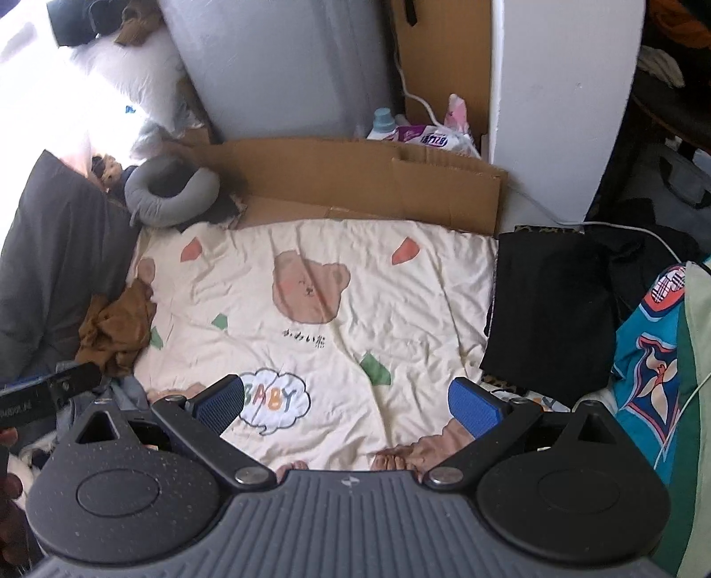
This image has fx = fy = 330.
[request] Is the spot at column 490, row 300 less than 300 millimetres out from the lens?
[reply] Nope.
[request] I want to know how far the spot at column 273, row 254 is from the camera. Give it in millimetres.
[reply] Approximately 772 millimetres.
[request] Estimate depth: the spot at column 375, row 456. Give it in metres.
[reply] Approximately 0.511 metres.
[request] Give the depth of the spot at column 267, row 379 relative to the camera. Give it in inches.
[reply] Approximately 24.5 inches.
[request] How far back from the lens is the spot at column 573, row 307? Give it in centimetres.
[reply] Approximately 49.8 centimetres.
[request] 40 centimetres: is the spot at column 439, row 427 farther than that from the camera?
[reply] Yep.
